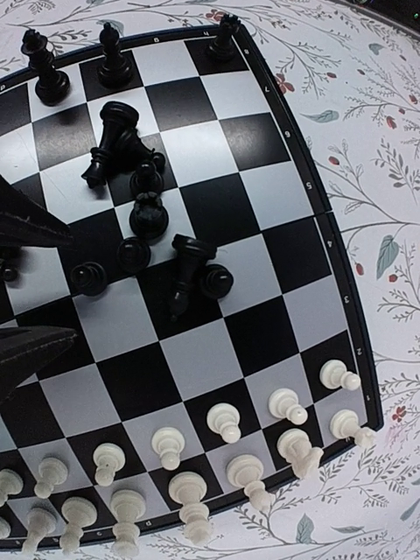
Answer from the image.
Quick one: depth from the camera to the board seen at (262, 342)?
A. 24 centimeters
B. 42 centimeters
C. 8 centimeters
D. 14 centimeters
D
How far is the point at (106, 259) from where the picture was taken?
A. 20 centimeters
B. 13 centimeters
B
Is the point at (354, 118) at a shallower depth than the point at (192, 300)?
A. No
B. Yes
A
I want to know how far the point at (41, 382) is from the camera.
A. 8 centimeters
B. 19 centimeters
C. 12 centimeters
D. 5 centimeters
C
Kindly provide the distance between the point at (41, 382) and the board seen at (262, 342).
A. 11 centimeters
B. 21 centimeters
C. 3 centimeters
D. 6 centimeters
A
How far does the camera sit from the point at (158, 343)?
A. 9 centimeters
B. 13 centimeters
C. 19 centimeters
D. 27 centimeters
B
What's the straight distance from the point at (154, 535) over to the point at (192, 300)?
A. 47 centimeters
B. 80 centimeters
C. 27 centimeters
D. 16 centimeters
D
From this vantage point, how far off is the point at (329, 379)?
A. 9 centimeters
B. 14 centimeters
B
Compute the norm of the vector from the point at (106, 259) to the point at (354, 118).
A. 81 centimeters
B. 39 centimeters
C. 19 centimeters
C
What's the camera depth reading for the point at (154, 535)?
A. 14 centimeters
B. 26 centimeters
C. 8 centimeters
A
